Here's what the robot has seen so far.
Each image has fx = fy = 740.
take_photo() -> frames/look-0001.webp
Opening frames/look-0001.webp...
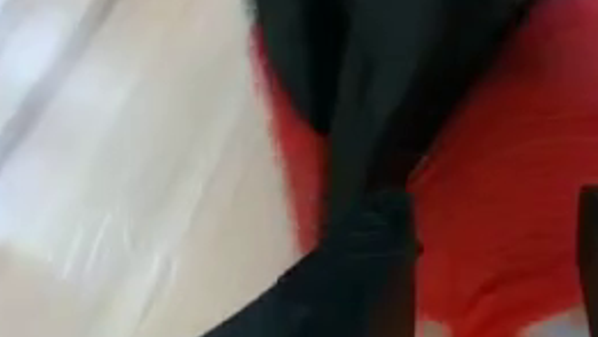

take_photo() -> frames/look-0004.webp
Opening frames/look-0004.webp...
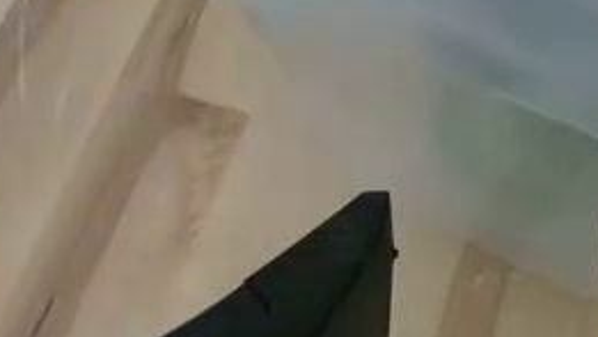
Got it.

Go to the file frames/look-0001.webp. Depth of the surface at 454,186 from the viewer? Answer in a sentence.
The surface at 454,186 appears at a camera distance of 14.1 cm.
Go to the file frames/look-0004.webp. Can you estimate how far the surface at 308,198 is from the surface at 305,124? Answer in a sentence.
distance from the surface at 305,124 to the surface at 308,198 is roughly 2.5 cm
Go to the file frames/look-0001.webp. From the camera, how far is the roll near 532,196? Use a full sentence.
The distance from the camera to the roll near 532,196 comes out to 13.3 cm.
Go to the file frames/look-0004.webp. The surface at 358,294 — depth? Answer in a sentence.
As far as I can tell, the surface at 358,294 is 8.1 cm from the camera.
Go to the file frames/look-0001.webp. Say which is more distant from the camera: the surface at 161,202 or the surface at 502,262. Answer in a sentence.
When the surface at 161,202 and the surface at 502,262 are compared by camera distance, the farther is the surface at 161,202.
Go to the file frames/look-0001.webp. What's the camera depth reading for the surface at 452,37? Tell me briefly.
The surface at 452,37 is at a depth of 12.6 cm.
